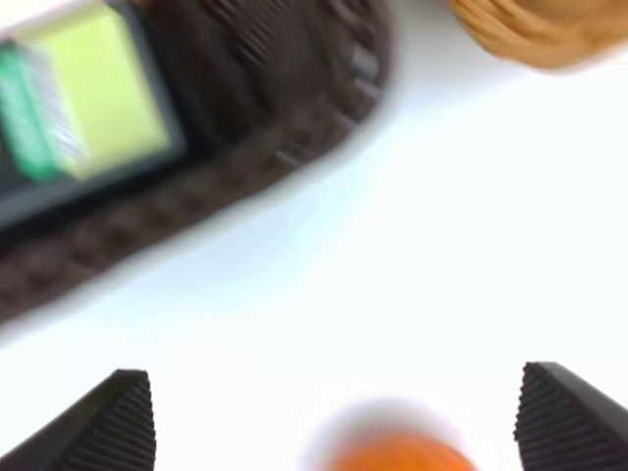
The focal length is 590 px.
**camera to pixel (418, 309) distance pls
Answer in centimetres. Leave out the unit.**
23.3

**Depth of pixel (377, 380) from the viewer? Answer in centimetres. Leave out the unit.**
23.4

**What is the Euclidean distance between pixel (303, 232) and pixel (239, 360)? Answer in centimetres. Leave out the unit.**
5.6

